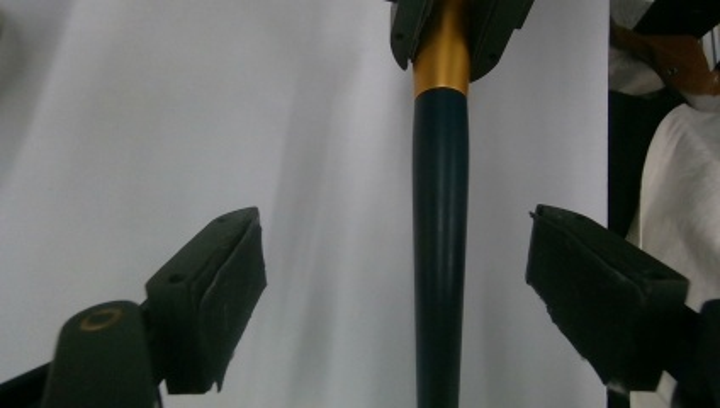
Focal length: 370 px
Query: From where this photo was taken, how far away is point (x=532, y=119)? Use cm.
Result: 20.2 cm from the camera.
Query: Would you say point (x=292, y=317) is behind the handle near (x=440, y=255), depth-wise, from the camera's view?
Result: yes
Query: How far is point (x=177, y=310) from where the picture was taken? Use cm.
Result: 6.2 cm.
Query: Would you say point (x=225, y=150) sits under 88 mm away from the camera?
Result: no
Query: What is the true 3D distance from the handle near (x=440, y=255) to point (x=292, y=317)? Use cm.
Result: Roughly 9.0 cm in a straight line.
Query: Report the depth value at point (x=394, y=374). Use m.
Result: Its depth is about 0.164 m.
